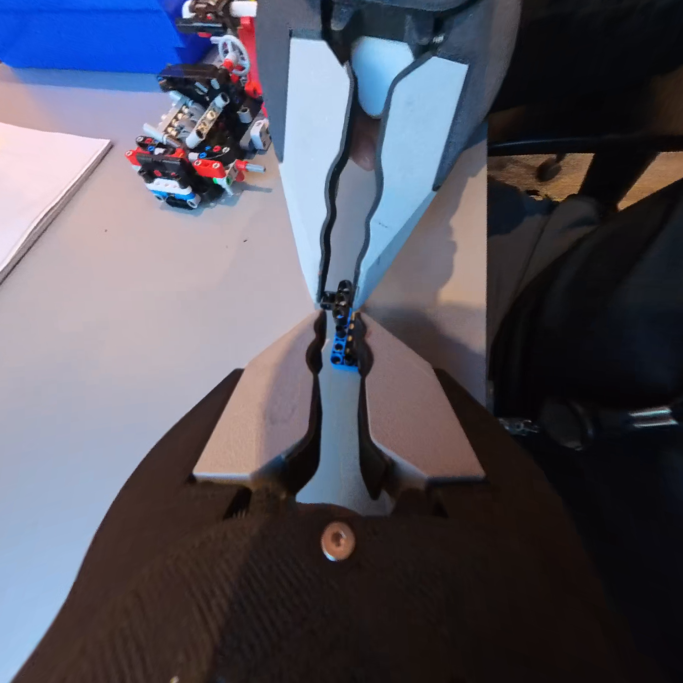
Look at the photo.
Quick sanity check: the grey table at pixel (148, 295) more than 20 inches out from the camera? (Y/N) N.
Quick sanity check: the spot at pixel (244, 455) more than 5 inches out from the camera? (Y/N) N.
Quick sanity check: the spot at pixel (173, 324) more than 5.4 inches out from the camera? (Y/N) Y.
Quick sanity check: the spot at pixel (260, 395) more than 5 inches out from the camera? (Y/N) N.
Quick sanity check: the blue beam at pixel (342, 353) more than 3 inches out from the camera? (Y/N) Y.
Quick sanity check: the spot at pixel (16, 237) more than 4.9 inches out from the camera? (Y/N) Y.
